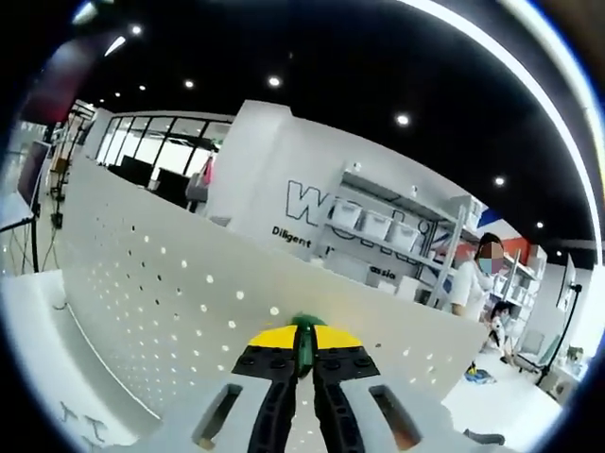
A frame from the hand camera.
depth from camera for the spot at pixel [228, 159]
236.4 cm
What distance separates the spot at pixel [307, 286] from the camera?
12.3 cm
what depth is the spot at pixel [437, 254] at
213.0 cm
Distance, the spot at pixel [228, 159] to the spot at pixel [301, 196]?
110.1 cm
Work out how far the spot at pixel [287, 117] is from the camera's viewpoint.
245.5 cm
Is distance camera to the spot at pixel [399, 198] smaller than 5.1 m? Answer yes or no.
Yes
